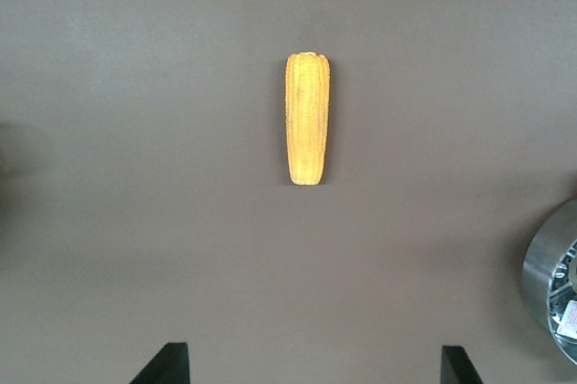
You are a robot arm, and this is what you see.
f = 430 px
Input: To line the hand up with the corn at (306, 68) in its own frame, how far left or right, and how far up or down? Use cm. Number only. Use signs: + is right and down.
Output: -3.2, -17.0
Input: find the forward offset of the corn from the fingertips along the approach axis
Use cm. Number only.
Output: 33.8
